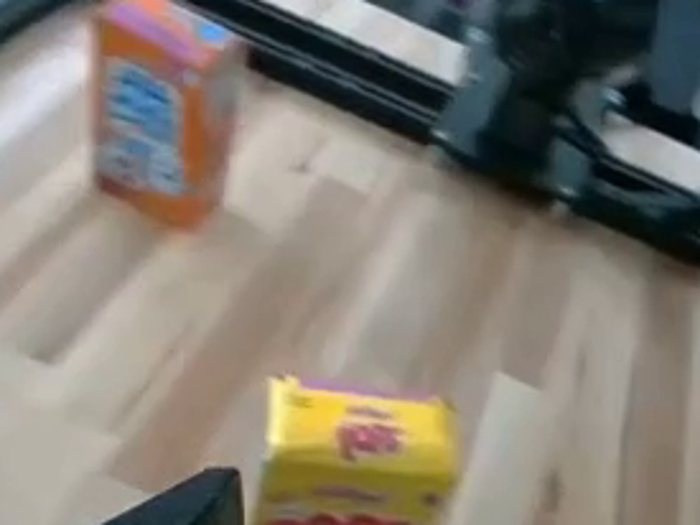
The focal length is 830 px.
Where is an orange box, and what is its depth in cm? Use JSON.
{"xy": [169, 62], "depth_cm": 44.1}
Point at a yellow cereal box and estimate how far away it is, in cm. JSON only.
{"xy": [357, 485], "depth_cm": 31.0}
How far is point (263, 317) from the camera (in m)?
0.498
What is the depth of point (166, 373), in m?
0.451
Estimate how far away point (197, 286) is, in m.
0.497
